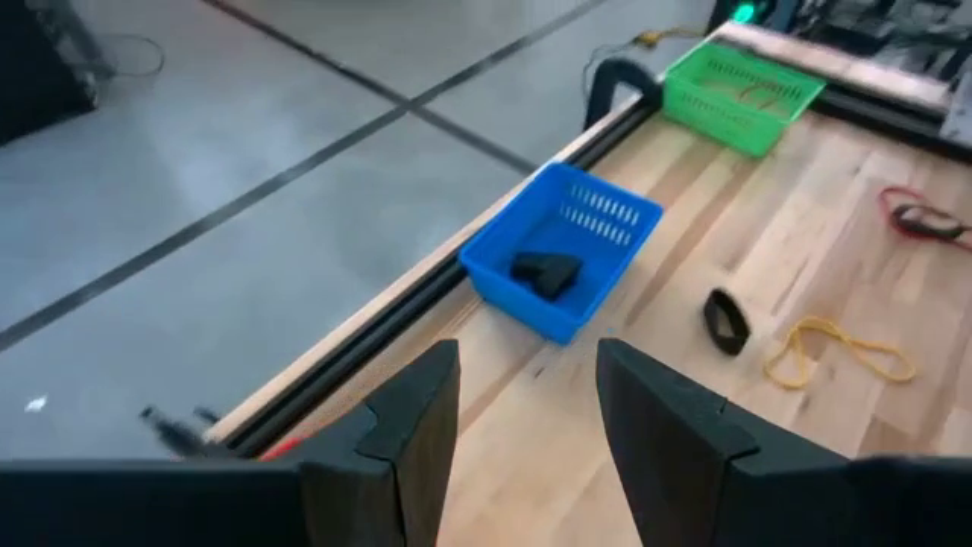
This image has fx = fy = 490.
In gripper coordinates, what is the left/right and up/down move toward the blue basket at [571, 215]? 0.069 metres right, 0.051 metres down
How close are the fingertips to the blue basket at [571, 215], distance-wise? 0.384 metres
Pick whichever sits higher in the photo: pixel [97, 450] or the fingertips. the fingertips
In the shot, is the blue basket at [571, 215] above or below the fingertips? above
